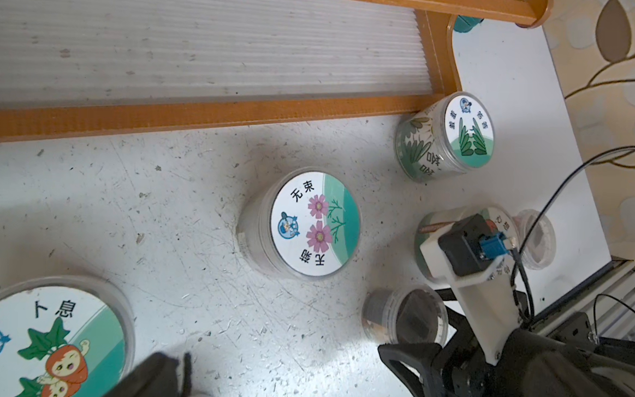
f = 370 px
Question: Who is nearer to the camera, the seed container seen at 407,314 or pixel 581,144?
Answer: seed container seen at 407,314

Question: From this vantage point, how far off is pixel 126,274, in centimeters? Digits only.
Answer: 30.8

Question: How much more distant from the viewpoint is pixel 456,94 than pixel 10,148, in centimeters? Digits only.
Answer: 8.9

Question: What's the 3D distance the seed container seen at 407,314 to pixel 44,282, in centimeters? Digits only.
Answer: 27.4

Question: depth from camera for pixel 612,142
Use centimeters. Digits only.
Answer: 64.1

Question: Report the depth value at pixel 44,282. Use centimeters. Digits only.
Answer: 21.8

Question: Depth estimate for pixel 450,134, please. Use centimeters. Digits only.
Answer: 36.3

